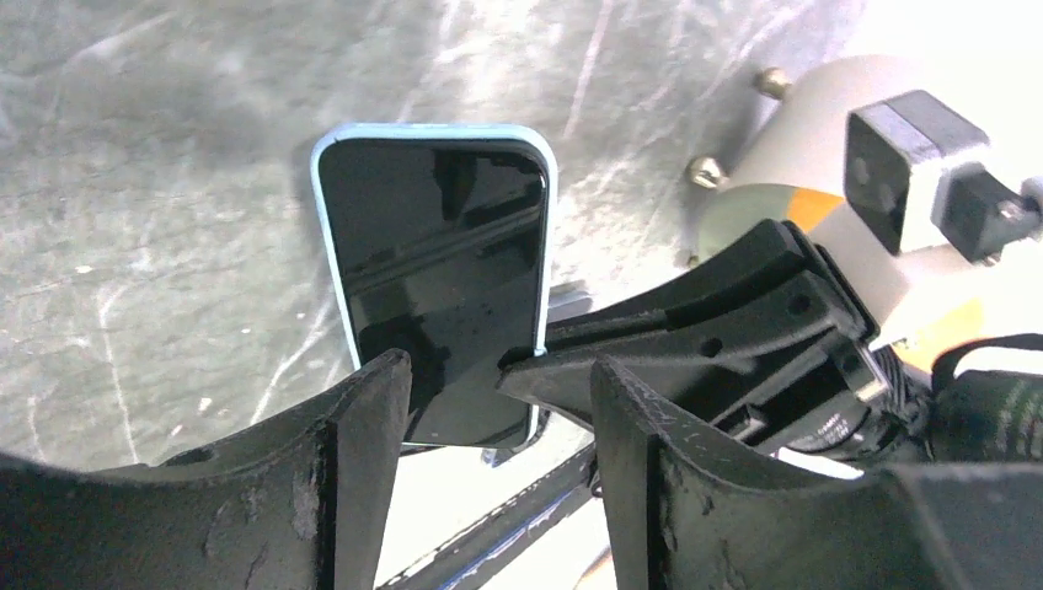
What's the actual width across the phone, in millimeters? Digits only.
75

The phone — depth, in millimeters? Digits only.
164

